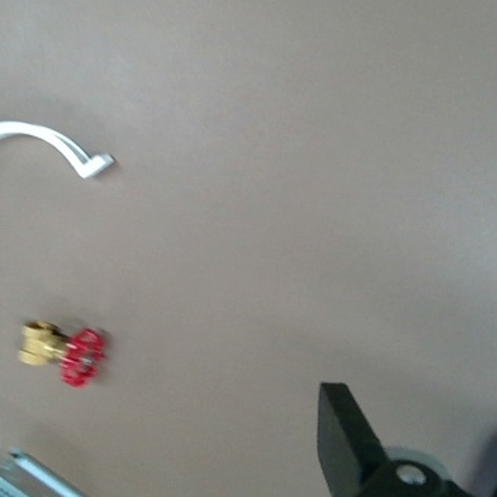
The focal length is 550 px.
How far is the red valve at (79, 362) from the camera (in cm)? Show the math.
Real size ≈ 5.0 cm
Edge pixels: (69, 385), (94, 331)
Size in pixels = √((94 - 69)² + (385 - 331)²) = 60 px
Depth = focal length × real size / size in pixels = 550 × 5.0 / 60 = 45.8 cm
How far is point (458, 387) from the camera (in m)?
0.470
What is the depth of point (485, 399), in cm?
46.7
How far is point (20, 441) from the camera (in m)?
0.530
